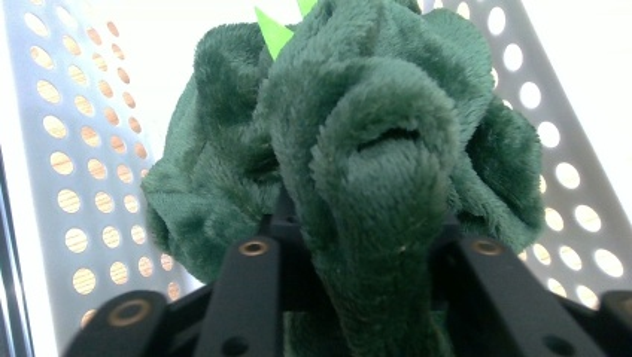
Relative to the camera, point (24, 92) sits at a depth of 4.3 inches.
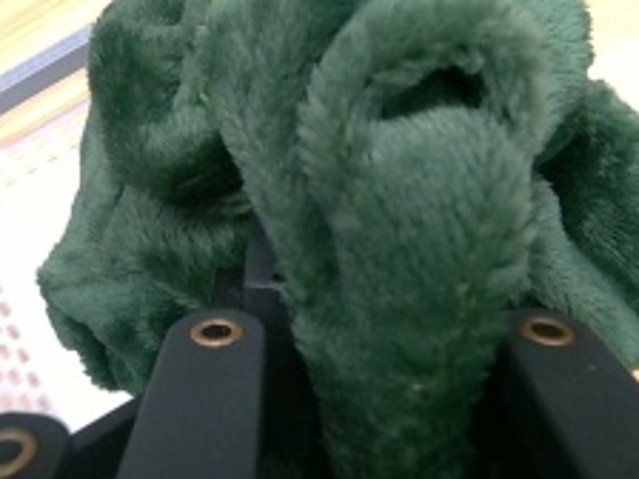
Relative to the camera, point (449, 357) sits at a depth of 2.8 inches.
